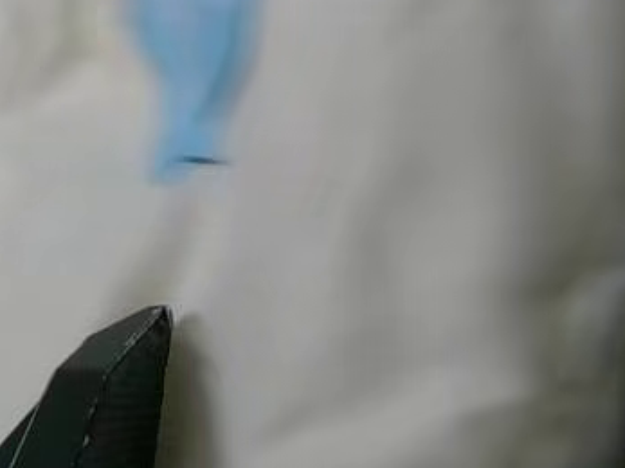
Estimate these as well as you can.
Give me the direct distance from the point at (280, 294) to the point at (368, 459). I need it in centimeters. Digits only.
2.3

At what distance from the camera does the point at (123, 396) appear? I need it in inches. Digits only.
3.6

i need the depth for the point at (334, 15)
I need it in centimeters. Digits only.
8.9

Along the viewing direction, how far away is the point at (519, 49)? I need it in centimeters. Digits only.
7.8

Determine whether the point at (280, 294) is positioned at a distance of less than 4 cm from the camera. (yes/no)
no

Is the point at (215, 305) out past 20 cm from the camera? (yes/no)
no

